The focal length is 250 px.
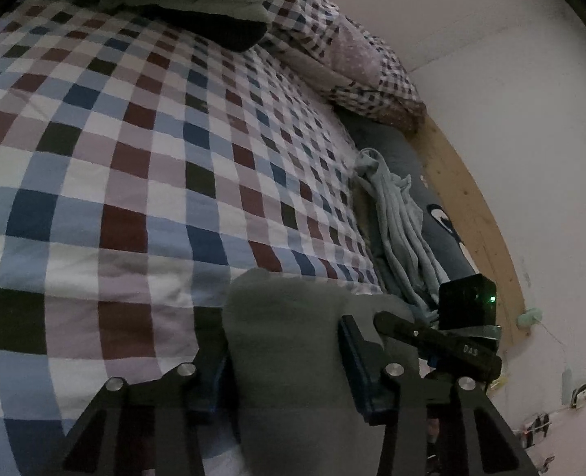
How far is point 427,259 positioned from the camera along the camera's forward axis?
0.381m

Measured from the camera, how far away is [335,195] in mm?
402

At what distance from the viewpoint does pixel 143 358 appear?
0.080 m

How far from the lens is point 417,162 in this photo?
3.041 feet

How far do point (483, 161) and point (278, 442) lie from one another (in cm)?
128.7

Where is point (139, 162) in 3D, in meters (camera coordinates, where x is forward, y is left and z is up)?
(0.125, 0.091, 0.047)

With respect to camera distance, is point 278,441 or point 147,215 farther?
point 147,215

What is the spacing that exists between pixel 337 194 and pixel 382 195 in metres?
0.079

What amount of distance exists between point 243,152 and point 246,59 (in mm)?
274

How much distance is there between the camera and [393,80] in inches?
28.80

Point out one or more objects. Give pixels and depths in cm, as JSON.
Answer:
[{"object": "crumpled pale blue garment", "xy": [399, 228], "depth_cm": 39.6}, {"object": "grey garment", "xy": [289, 382], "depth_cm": 8.4}, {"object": "dark grey cushion", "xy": [444, 228], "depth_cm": 70.9}, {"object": "checked pillow", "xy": [363, 65], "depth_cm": 64.1}, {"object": "checked bed cover", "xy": [131, 179], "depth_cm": 11.5}]

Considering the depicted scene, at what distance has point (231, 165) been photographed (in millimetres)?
196

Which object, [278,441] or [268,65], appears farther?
[268,65]

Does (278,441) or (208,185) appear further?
(208,185)

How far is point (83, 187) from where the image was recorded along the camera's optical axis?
0.090 m

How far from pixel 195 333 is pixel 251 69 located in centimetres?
40.5

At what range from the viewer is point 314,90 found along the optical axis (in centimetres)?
71.5

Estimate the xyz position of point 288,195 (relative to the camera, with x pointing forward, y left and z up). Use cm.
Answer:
(25.3, 0.5, 4.3)
